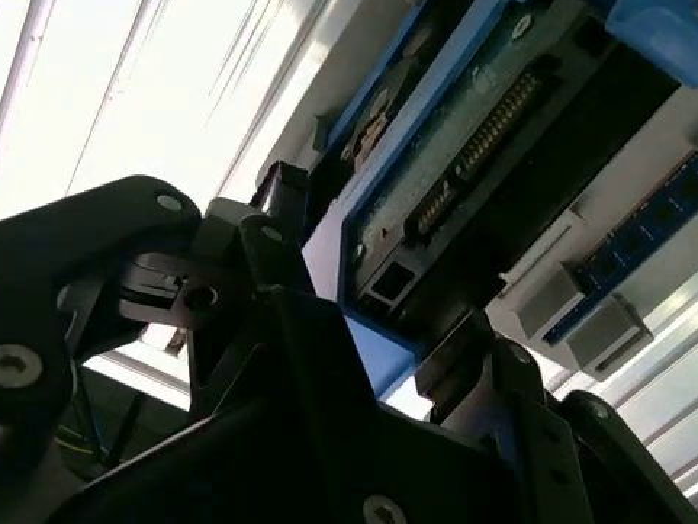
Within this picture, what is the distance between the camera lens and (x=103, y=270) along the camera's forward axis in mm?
86

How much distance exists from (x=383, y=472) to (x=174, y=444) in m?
0.026

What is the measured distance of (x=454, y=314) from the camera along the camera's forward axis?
0.118 m

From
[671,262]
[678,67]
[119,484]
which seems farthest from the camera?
[671,262]

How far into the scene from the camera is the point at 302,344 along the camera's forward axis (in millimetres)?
83

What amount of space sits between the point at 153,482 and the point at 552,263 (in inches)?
9.90

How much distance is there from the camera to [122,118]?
0.847 feet

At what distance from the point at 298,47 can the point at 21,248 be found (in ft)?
0.619

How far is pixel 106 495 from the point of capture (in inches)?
2.32

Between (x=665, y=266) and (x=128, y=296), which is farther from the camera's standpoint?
(x=665, y=266)

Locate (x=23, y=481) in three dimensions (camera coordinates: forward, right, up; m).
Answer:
(0.062, -0.036, -0.024)

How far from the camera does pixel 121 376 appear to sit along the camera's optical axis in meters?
0.335

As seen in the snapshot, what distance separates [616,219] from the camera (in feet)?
0.899

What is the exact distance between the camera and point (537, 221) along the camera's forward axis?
10.9 centimetres

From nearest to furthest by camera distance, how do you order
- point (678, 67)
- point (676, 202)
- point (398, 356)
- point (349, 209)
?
point (678, 67)
point (398, 356)
point (349, 209)
point (676, 202)

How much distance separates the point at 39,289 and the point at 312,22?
0.640 ft

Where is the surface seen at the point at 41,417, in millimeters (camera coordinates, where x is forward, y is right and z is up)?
(60, -33, -17)

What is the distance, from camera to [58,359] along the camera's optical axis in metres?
0.066

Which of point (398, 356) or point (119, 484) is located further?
point (398, 356)

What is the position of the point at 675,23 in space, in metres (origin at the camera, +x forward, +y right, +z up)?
(0.083, 0.046, 0.034)

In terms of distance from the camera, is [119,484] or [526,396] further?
[526,396]

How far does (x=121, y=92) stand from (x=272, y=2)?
0.078m

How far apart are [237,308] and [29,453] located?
0.157 ft
